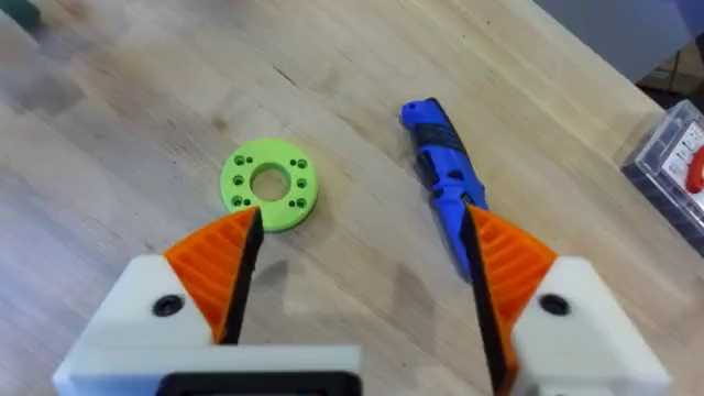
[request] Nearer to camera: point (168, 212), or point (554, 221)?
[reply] Point (168, 212).
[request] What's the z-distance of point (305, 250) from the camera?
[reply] 388 millimetres.
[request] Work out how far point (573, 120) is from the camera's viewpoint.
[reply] 508 millimetres.
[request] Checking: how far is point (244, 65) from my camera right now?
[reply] 419 millimetres.
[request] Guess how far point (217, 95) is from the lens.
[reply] 404 millimetres.
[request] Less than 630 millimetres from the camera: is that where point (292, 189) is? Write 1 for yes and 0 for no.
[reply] 1
